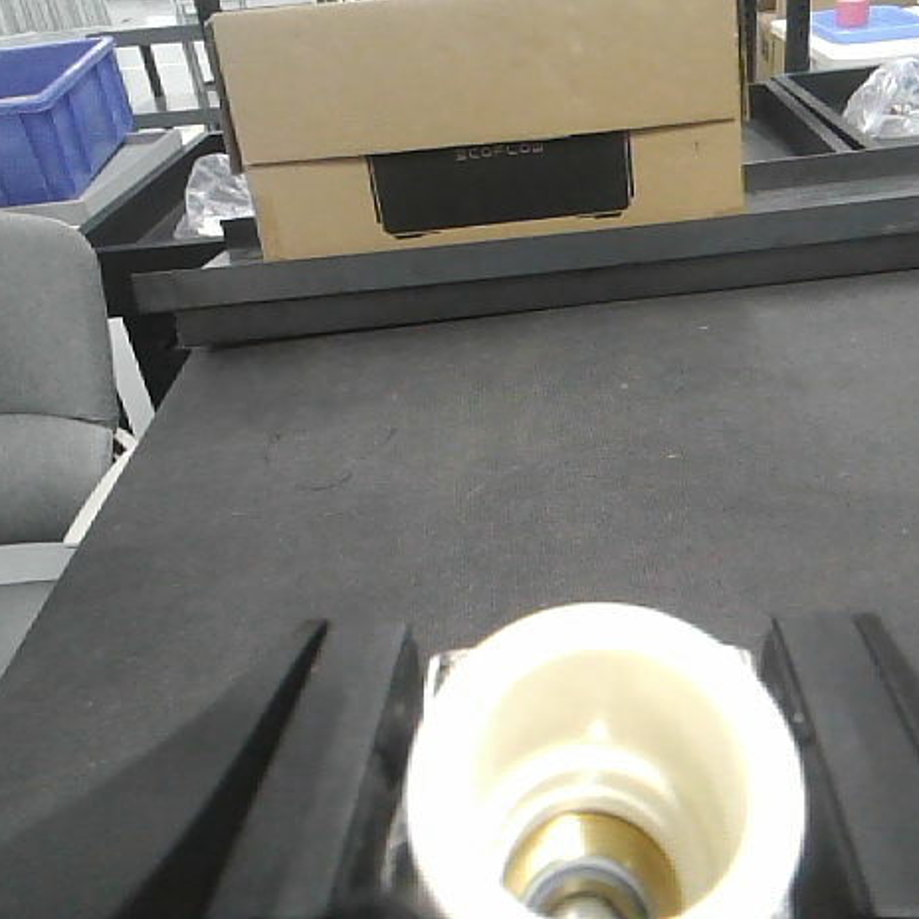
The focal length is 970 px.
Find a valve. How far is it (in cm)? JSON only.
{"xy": [607, 751], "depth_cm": 10.1}
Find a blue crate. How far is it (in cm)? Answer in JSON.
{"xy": [40, 109], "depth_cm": 135.9}
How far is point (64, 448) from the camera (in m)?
1.143
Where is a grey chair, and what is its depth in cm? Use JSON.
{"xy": [32, 363], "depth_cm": 112.3}
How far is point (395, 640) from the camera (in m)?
0.104
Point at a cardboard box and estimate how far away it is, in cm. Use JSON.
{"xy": [480, 109], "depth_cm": 87.7}
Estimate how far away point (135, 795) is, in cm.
8.0
